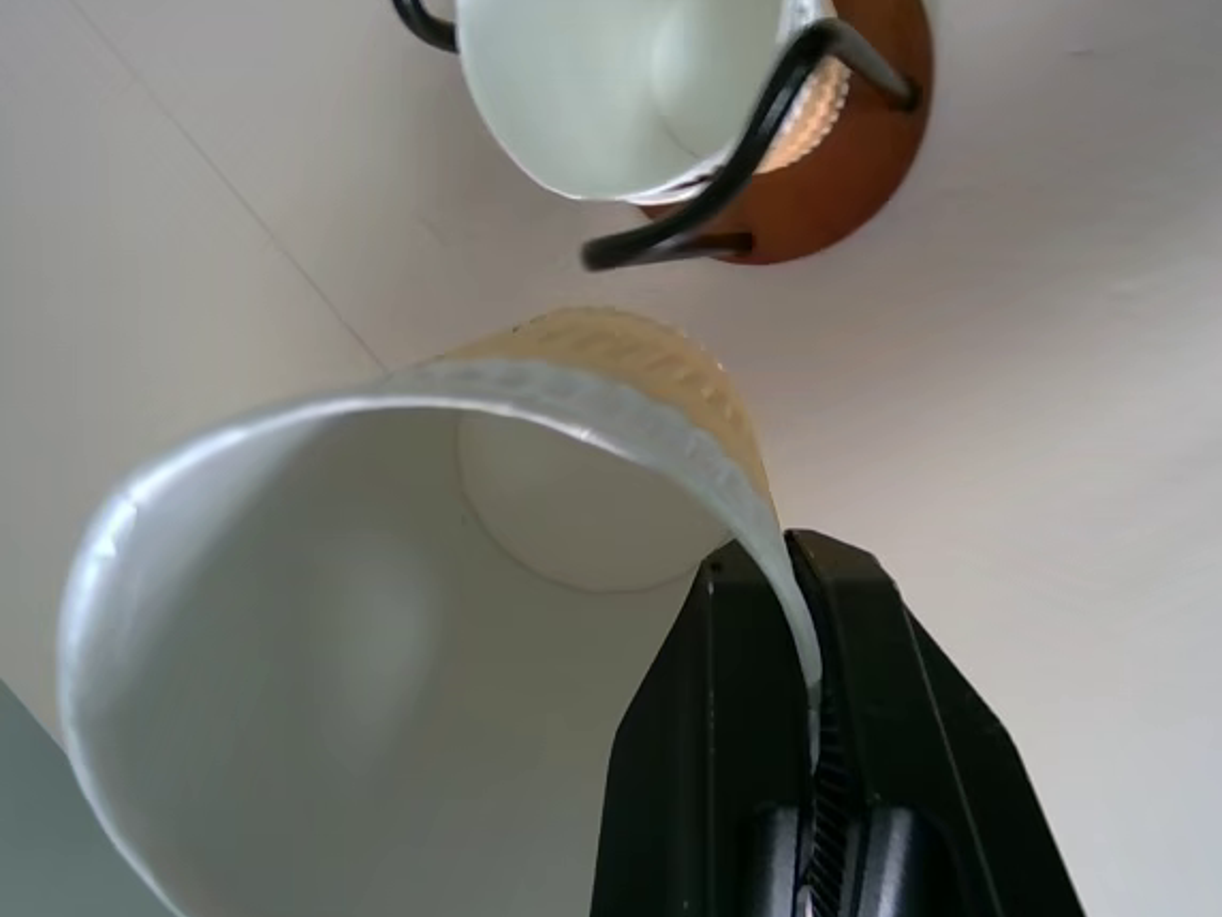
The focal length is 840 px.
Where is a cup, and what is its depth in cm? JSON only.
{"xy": [368, 620], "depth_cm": 11.7}
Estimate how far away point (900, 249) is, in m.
0.27
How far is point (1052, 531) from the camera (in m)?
0.28
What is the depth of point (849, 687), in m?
0.07
